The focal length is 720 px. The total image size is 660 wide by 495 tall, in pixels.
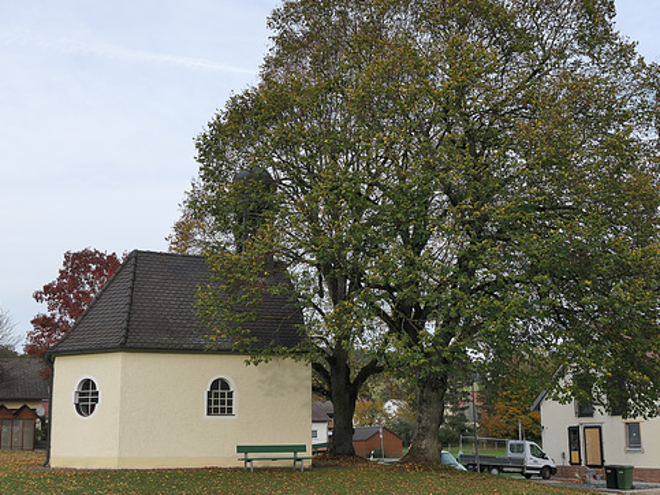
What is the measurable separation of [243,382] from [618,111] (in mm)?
15625

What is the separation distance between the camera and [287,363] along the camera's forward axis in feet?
85.4

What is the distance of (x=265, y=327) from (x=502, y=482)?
10.0 m

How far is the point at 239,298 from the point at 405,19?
1144 centimetres

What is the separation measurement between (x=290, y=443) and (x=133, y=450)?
5.41 meters

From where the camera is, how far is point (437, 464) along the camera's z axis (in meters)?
24.8

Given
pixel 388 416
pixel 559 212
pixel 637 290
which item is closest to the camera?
pixel 637 290

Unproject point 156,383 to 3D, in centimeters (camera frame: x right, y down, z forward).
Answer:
(-585, 458, 2436)

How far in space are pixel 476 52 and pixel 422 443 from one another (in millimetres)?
13238

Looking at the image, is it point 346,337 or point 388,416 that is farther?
point 388,416

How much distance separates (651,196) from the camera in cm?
2054

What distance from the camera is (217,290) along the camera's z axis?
24.4 metres

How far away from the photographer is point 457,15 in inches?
902

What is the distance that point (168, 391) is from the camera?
2447cm

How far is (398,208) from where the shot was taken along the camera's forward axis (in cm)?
2092

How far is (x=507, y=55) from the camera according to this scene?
24112mm

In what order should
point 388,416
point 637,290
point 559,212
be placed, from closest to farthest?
point 637,290 < point 559,212 < point 388,416

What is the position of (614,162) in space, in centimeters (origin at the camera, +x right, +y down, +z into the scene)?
(871, -262, 2163)

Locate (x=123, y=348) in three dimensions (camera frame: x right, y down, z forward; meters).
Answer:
(-6.84, 3.33, 24.00)

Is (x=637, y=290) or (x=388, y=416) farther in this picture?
(x=388, y=416)

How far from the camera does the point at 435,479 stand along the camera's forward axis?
70.3 ft

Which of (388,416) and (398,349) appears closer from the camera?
(398,349)

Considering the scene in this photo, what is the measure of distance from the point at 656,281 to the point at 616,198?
2653 mm
